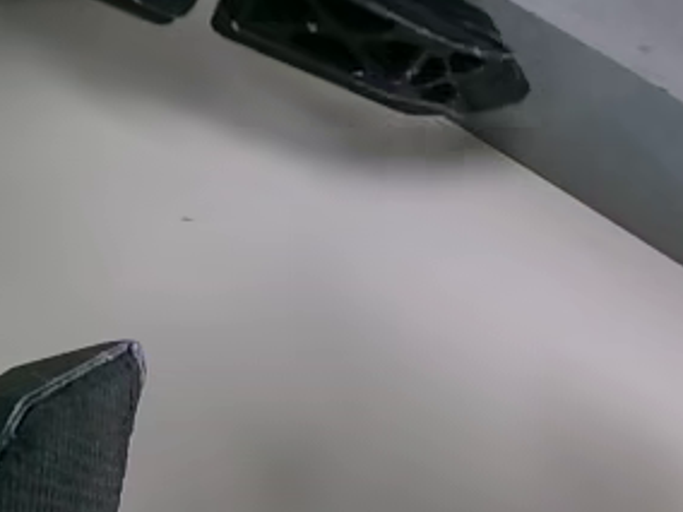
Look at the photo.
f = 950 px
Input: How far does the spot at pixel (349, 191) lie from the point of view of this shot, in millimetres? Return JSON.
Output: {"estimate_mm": 236}
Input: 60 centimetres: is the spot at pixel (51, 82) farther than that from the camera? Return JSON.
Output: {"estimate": false}
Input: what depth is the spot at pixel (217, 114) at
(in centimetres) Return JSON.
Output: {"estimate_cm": 24.9}
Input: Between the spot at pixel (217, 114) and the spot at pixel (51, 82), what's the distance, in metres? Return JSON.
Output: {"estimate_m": 0.043}
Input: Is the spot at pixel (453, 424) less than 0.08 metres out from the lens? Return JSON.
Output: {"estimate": false}
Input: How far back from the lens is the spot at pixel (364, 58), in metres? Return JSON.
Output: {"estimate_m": 0.211}
